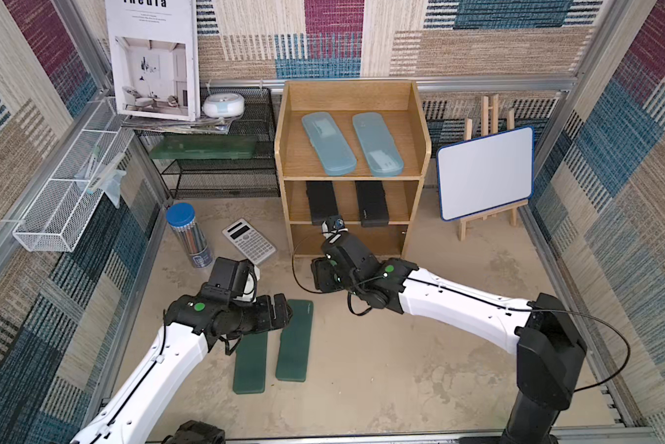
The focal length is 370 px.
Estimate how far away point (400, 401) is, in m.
0.830
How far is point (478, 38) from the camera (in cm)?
89.2
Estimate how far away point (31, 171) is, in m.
0.721
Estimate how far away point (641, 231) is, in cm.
80.0
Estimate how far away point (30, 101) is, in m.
0.720
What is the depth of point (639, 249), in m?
0.807
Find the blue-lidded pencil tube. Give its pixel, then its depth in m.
(181, 217), 0.909 m
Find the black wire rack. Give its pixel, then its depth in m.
(182, 177), 1.183 m
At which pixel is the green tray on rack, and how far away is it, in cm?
(171, 146), 100.9 cm
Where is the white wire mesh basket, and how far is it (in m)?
(57, 219), 0.719 m
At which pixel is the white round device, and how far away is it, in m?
(219, 104), 0.885 m
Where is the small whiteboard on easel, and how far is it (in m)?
(476, 176), 1.005 m
